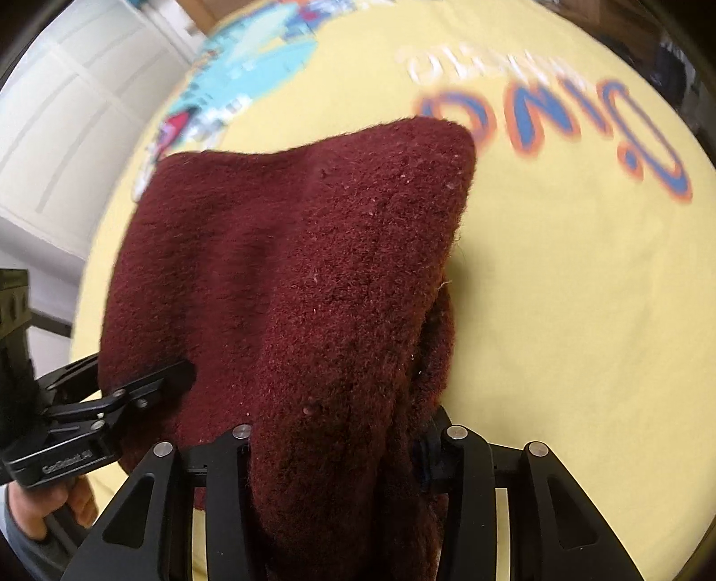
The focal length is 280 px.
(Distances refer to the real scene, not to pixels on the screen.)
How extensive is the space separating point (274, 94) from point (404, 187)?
37.3cm

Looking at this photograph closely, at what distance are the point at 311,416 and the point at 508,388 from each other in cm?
11.5

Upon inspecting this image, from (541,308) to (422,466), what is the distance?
118 millimetres

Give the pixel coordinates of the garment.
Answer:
[304,250]

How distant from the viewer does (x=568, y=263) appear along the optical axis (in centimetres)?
13.6

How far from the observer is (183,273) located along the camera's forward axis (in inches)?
5.46

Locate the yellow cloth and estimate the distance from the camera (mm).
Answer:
(560,313), 130 mm

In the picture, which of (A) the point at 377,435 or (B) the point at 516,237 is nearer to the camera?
(A) the point at 377,435

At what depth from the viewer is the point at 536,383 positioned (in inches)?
4.89

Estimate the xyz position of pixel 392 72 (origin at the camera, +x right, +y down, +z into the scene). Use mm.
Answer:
(42, -265, 256)

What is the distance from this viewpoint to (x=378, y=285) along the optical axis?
3.01 inches

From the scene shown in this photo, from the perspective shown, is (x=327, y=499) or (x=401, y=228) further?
(x=401, y=228)

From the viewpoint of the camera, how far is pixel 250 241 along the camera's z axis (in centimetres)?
14.5

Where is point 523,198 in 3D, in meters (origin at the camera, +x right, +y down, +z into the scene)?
(0.114, -0.065, 0.159)

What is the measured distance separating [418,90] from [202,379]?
312 mm

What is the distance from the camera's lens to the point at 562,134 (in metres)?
0.16

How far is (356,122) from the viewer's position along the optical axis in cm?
23.2

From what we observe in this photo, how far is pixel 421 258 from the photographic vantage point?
78 mm
